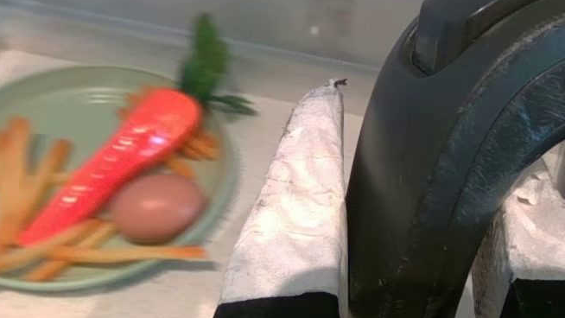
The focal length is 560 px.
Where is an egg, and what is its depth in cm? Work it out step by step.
Position in the image: (161, 201)
Endpoints: (121, 233), (190, 181)
Apparent size = √((190 − 121)² + (233 − 181)²) = 86 px
Actual size ≈ 5.4 cm
Depth = focal length × actual size ÷ apparent size = 560 × 5.4 ÷ 86 = 35.2 cm
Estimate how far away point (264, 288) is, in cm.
8.0
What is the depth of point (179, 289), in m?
0.36
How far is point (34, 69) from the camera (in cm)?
47.2
